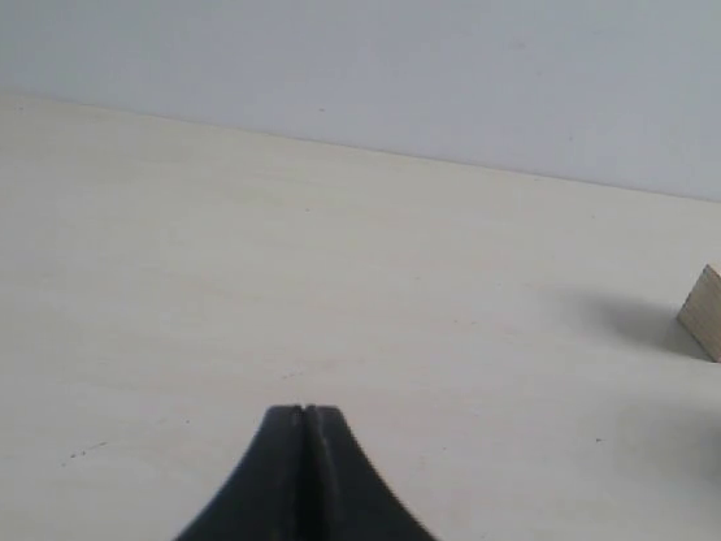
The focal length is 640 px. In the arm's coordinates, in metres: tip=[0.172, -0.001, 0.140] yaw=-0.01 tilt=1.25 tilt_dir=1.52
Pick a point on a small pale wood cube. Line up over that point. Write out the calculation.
Small pale wood cube: at (699, 315)
Where the gripper would land: below the image
Gap right in the image ~ 0.305 m
Gap up in the image ~ 0.272 m
Image right, in the arm's axes = (cos(yaw), sin(yaw)) = (cos(-0.01), sin(-0.01)) = (1.000, -0.010)
Image up, in the arm's axes = (-sin(yaw), cos(yaw)) = (0.010, 1.000)
Move = gap right * image right + gap up * image up = 0.305 * (1.000, -0.010) + 0.272 * (0.010, 1.000) = (0.308, 0.269) m
Goal = tip + move = (0.172, -0.001) + (0.308, 0.269) = (0.480, 0.268) m
Length of the move = sqrt(0.308**2 + 0.269**2) = 0.409 m
Lined up before moving (within 0.02 m)? 0.409 >= 0.02, so no
